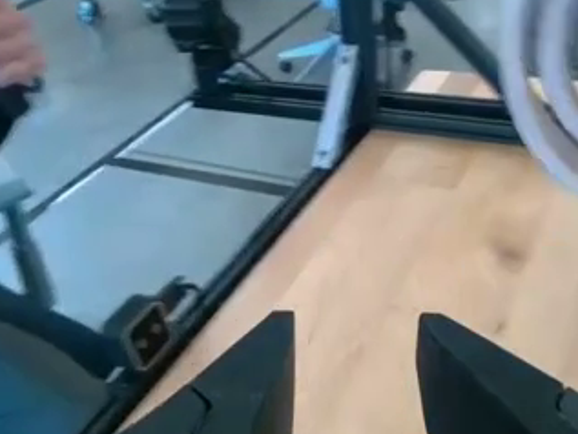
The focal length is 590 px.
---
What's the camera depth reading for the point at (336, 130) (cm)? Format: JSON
{"result_cm": 71.2}
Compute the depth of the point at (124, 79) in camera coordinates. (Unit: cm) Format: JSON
{"result_cm": 351.2}
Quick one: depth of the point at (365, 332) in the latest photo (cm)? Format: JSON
{"result_cm": 48.0}
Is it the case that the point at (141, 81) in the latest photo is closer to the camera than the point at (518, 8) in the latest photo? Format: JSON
{"result": false}
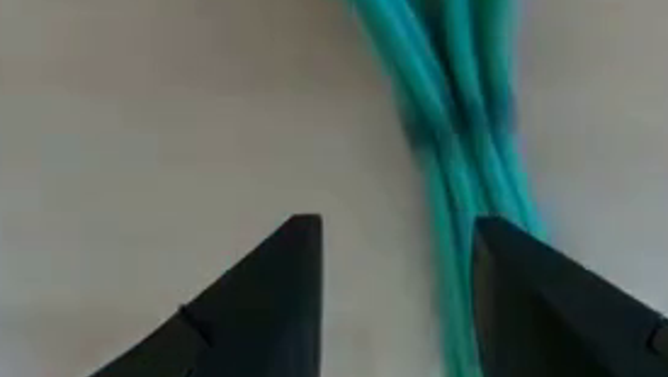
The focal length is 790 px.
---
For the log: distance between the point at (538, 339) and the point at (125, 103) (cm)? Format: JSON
{"result_cm": 8.0}
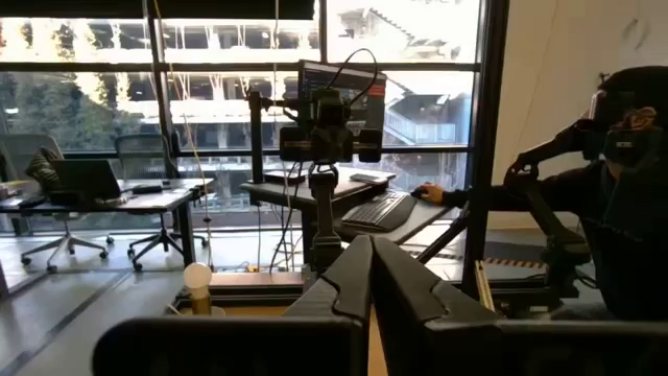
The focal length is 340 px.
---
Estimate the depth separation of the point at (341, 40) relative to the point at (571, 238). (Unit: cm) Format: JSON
{"result_cm": 251.5}
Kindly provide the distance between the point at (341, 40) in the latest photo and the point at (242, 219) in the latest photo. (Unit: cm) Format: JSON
{"result_cm": 208.2}
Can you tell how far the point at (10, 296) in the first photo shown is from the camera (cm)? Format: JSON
{"result_cm": 98.0}
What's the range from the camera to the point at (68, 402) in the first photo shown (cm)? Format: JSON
{"result_cm": 77.1}
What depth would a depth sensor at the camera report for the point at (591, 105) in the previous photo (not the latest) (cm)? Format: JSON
{"result_cm": 13.0}
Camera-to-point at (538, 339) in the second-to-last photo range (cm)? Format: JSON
{"result_cm": 8.2}
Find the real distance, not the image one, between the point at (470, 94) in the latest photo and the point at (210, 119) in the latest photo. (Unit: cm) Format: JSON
{"result_cm": 269.9}
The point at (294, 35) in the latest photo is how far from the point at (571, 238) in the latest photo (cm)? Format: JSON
{"result_cm": 302.4}
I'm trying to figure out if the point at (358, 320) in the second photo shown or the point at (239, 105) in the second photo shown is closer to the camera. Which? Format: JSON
{"result": "point at (239, 105) in the second photo shown"}
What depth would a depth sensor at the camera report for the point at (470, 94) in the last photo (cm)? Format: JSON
{"result_cm": 358.0}
